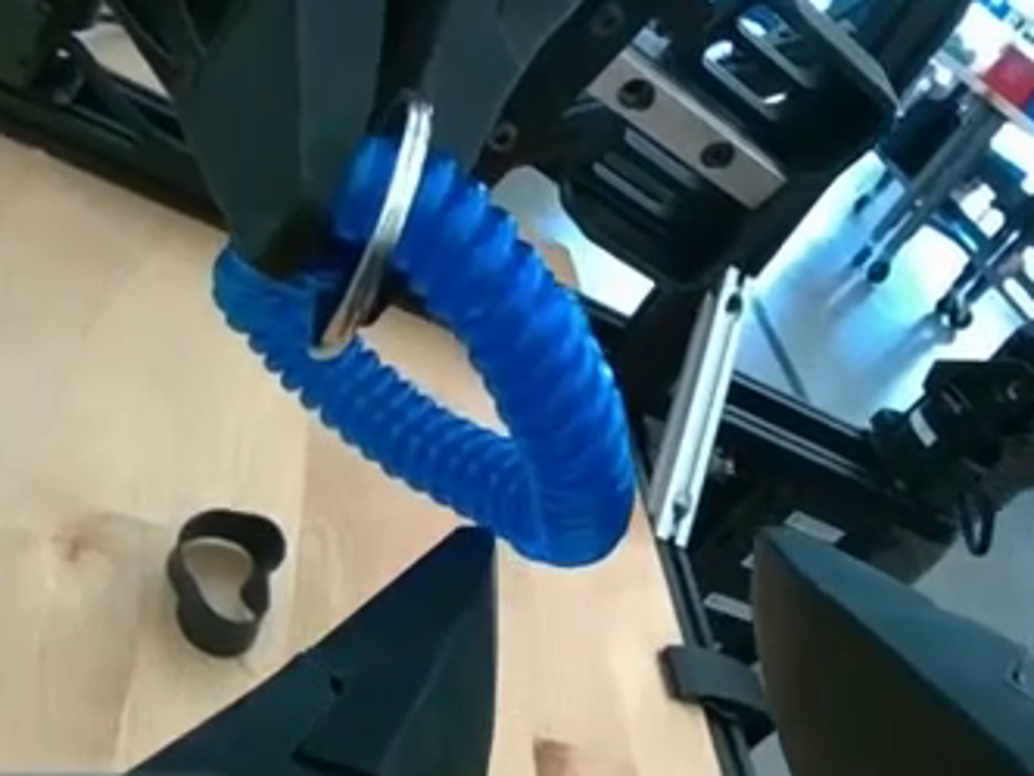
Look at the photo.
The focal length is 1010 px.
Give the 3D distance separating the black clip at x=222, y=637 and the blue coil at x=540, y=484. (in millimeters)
246 mm
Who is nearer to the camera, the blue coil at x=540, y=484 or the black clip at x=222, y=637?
The blue coil
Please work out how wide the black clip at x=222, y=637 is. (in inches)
1.3 in
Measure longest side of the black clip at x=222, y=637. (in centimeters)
4.7 cm
